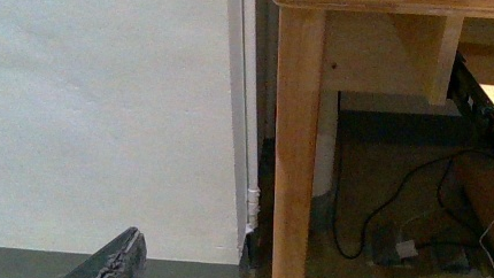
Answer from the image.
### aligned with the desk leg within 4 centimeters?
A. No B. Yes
B. Yes

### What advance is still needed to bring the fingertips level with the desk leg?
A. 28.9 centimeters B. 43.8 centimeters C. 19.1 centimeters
A. 28.9 centimeters

